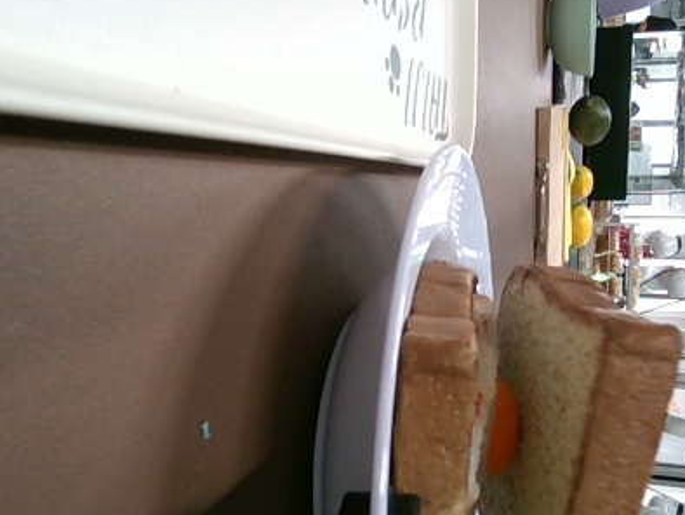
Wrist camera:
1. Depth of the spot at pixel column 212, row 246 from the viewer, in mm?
156 millimetres
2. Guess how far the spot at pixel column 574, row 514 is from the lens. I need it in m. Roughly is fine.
0.17 metres
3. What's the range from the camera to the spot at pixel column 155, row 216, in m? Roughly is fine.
0.14 metres
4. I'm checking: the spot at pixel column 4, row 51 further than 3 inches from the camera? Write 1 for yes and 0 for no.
1
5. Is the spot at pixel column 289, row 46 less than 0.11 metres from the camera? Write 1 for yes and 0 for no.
0
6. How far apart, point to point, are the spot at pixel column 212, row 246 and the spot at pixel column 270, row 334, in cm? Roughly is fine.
3 centimetres
